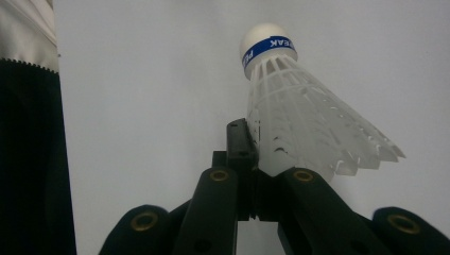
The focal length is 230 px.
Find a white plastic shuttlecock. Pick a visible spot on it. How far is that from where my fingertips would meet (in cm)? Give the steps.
Where the fingertips would meet: at (242, 140), depth: about 11.2 cm
White plastic shuttlecock: at (311, 134), depth: about 7.4 cm
Forward = object depth - fingertip depth = 7.4 - 11.2 = -3.8 cm
Right of the fingertips: about 1.9 cm
Down from the fingertips: about -0.4 cm
Distance = sqrt(forward^2 + right^2 + down^2) = sqrt((-3.8)^2 + 1.9^2 + (-0.4)^2) = 4.3 cm
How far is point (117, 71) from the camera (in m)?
0.186
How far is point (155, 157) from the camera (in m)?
0.174
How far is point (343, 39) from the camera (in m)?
0.209
